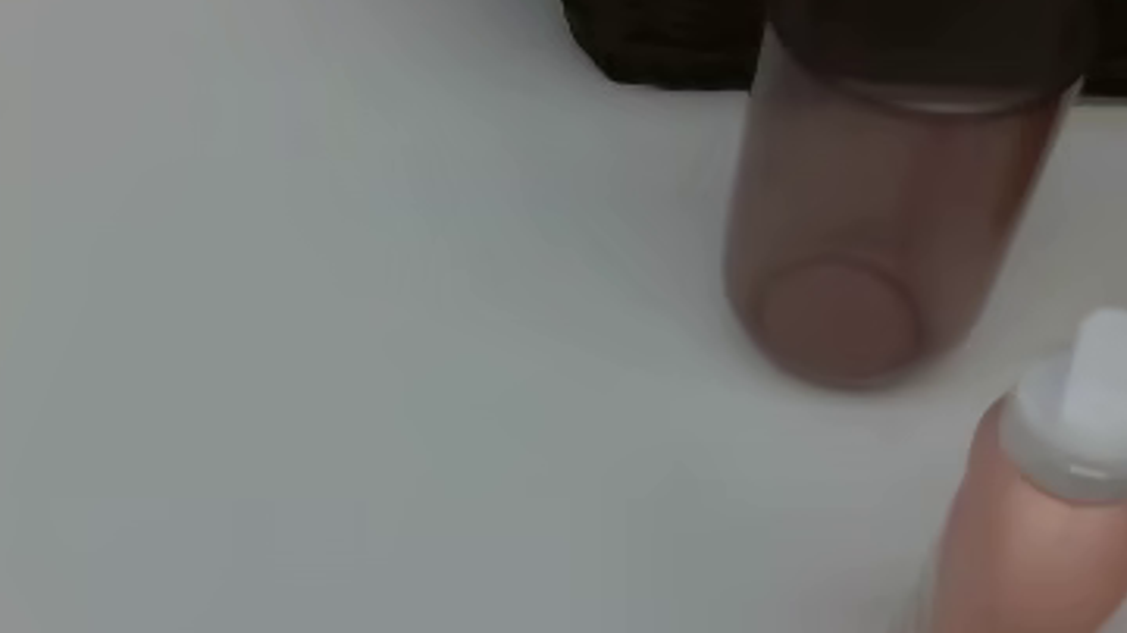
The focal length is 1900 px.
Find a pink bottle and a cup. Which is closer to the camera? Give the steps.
Pink bottle: pixel (1040, 556), depth ≈ 33.3 cm
Cup: pixel (928, 39), depth ≈ 40.1 cm
Comparison: 33.3 < 40.1
Closer: pink bottle
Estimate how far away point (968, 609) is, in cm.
34.9
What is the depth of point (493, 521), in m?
0.448
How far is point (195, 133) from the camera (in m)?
0.523
